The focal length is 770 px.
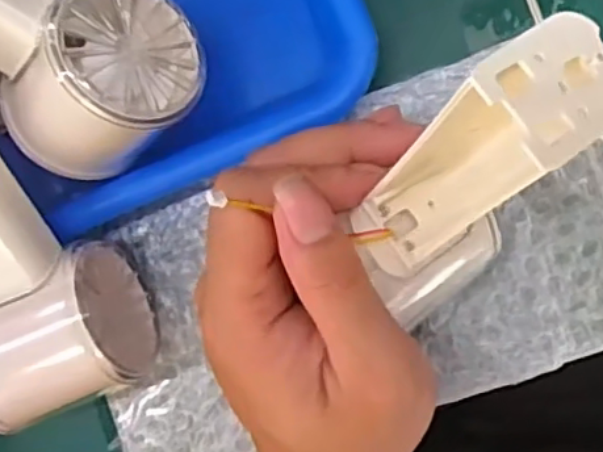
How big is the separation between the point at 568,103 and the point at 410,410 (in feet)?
0.380

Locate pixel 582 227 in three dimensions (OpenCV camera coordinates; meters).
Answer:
(0.108, 0.001, 0.292)

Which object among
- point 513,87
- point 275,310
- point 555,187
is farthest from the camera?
point 555,187

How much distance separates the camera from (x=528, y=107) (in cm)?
15.1

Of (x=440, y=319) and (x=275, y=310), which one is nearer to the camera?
(x=275, y=310)

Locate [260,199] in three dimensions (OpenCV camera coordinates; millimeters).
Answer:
(-11, -8, 224)

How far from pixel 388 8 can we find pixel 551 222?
0.347ft

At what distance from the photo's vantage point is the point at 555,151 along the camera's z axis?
0.493 ft

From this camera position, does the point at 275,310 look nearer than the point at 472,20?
Yes

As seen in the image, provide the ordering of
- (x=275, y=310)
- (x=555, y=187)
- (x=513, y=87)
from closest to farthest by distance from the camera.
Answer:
(x=513, y=87), (x=275, y=310), (x=555, y=187)

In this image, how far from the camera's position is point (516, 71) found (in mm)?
153

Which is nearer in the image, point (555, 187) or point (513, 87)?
point (513, 87)

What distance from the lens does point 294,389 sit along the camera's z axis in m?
0.232

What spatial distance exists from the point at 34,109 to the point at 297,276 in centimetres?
12.1

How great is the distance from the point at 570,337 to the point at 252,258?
0.446 feet

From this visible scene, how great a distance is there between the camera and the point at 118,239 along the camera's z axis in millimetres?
325

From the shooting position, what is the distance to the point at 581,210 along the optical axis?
29.2cm

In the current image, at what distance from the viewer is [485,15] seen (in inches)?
11.65

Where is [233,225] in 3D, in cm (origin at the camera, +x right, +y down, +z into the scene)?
(-2.0, 0.0, 22.8)

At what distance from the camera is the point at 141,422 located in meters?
0.327

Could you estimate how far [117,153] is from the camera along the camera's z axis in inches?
11.11

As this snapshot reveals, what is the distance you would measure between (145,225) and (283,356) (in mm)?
118

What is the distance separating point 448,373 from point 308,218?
112 mm
